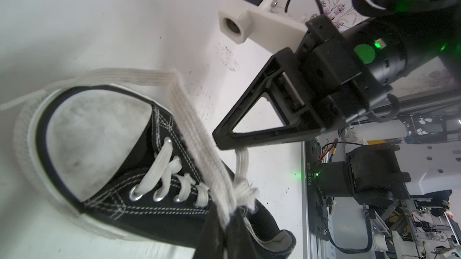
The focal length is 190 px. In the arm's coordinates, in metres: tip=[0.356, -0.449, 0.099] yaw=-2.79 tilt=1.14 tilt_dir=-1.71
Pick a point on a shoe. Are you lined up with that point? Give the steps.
Shoe: at (103, 155)
Going straight down, the gripper lands at: (169, 209)
Error right in the picture ≈ -0.048 m
Error up in the picture ≈ 0.026 m
Picture right, in the arm's axes = (cos(yaw), sin(yaw)) = (cos(-2.79), sin(-2.79)) = (-0.939, -0.344)
Picture up, in the arm's axes = (-sin(yaw), cos(yaw)) = (0.344, -0.939)
Move = error right · picture right + error up · picture up = -0.048 · (-0.939, -0.344) + 0.026 · (0.344, -0.939) = (0.054, -0.008) m
Target = tip + move = (0.356, -0.449) + (0.054, -0.008) = (0.410, -0.457) m
Distance to move = √(0.054² + (-0.008)²) = 0.055 m
Lined up (within 0.02 m)? 0.055 ≥ 0.02, so no
